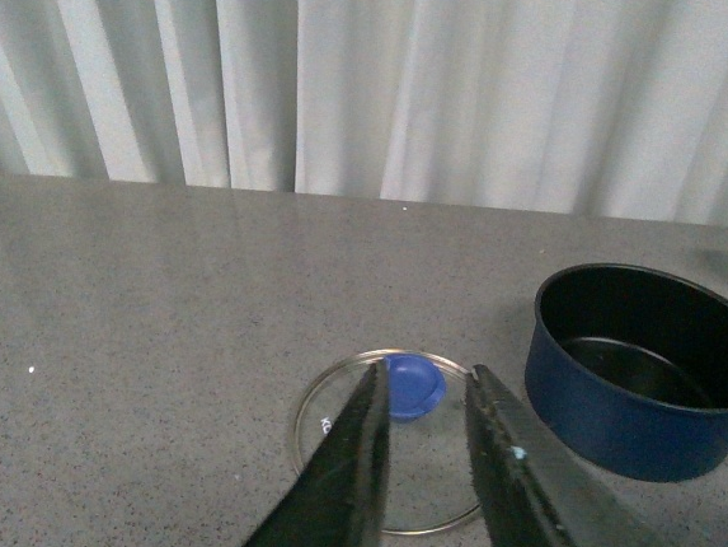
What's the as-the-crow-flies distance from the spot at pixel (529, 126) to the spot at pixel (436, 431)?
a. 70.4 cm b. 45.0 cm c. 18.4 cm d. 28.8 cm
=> b. 45.0 cm
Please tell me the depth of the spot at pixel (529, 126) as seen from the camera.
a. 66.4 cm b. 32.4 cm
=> a. 66.4 cm
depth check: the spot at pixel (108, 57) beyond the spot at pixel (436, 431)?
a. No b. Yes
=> b. Yes
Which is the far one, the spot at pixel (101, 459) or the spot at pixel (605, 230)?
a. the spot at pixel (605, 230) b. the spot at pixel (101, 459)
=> a. the spot at pixel (605, 230)
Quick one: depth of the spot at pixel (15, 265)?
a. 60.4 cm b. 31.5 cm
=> a. 60.4 cm
